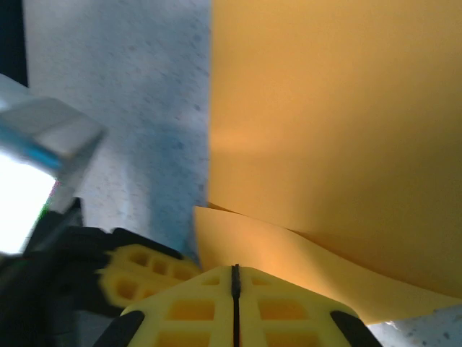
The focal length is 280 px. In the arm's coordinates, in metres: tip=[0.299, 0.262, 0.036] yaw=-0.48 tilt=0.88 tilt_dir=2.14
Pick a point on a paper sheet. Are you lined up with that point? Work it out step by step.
Paper sheet: pixel (232, 238)
Where the gripper would land if it went straight down: (288, 259)
Error right in the picture ≈ -0.034 m
Error up in the picture ≈ 0.002 m
Picture right, in the arm's axes = (cos(yaw), sin(yaw)) = (cos(-0.48), sin(-0.48)) = (0.887, -0.462)
Picture up, in the arm's axes = (-sin(yaw), cos(yaw)) = (0.462, 0.887)
Move = error right * picture right + error up * picture up = -0.034 * (0.887, -0.462) + 0.002 * (0.462, 0.887) = (-0.029, 0.017) m
Goal = tip + move = (0.299, 0.262) + (-0.029, 0.017) = (0.270, 0.279) m
Distance to move = sqrt((-0.029)^2 + 0.017^2) = 0.034 m
Lined up (within 0.02 m)? 0.034 >= 0.02, so no
